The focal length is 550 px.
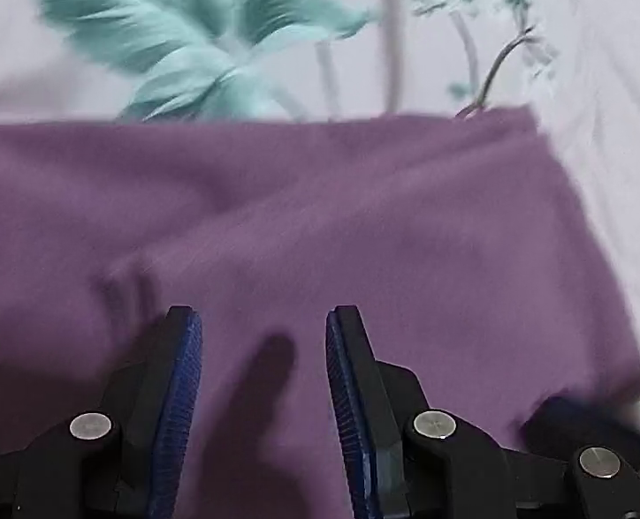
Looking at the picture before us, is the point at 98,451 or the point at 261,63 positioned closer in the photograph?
the point at 98,451

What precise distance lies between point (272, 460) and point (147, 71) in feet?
0.352

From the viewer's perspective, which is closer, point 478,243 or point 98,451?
point 98,451

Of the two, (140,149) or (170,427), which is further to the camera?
(140,149)

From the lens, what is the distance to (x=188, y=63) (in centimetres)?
14.2

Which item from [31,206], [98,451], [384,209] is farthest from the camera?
[384,209]

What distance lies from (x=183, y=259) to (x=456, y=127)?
10.0 centimetres

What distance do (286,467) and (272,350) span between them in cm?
3.1

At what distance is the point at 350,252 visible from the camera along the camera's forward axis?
144 mm

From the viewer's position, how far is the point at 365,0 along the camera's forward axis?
180 millimetres

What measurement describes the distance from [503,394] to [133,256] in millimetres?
123

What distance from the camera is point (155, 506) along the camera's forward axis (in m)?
0.072

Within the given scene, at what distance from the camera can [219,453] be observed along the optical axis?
0.126 m

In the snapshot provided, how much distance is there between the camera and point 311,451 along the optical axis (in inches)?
5.35

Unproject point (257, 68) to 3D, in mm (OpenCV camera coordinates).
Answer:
(-18, -57, 155)

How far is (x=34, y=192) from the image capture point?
11.0 centimetres

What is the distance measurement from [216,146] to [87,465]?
8.5 centimetres

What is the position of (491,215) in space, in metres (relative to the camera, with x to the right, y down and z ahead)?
(0.056, -0.013, 0.173)

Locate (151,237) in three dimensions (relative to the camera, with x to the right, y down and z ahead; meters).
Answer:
(-0.039, -0.005, 0.123)

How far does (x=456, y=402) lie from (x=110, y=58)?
14.0 centimetres

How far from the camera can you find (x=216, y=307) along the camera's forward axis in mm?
127

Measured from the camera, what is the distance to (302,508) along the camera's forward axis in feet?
0.437

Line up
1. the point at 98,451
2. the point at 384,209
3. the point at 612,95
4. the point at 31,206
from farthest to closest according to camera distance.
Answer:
the point at 612,95, the point at 384,209, the point at 31,206, the point at 98,451
